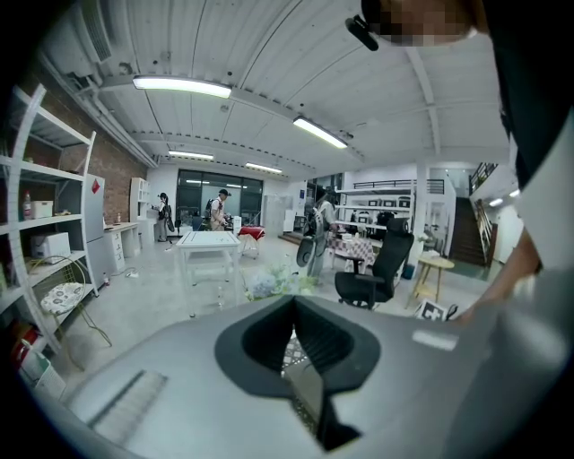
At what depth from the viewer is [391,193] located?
2553 millimetres

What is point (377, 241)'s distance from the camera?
285.6 cm

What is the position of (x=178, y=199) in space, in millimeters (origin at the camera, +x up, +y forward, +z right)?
(1052, 4070, -4057)

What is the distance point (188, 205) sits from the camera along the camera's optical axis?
14.070 ft

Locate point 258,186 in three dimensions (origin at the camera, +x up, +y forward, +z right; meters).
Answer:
(1.656, 5.196, -1.239)

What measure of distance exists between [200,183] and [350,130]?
4.948 m

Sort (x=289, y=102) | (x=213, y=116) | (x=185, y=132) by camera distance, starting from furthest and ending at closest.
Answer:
(x=185, y=132), (x=213, y=116), (x=289, y=102)

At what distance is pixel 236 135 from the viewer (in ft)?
8.839

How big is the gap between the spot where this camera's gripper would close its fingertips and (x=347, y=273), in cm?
152.8

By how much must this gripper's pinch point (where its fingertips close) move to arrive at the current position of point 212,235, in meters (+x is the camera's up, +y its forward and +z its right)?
(-0.037, 1.430, -0.973)

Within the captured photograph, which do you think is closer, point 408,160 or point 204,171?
point 408,160

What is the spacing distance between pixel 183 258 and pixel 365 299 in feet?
5.363

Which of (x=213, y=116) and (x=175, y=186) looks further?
(x=175, y=186)

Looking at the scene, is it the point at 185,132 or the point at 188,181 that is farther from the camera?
the point at 188,181

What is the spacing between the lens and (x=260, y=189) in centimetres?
526.0

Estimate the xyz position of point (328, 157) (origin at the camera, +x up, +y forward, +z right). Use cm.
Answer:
(205.3, 355.6, 112.8)

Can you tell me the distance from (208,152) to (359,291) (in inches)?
187.42

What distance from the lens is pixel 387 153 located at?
273.6 cm

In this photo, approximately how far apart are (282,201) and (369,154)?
3.617 meters

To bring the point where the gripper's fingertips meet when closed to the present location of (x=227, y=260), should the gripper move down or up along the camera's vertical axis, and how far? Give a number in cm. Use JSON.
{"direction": "down", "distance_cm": 29.0}

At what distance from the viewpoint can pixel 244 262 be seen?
2796mm

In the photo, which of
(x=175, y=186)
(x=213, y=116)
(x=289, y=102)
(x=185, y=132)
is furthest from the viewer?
(x=175, y=186)

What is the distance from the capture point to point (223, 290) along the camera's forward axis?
1721 millimetres

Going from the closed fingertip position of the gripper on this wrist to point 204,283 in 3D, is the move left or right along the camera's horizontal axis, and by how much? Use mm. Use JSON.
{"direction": "left", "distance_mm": 1307}

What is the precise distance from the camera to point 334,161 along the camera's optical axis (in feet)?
12.530

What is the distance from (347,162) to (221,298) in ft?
14.231

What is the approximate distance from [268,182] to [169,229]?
415.5 cm
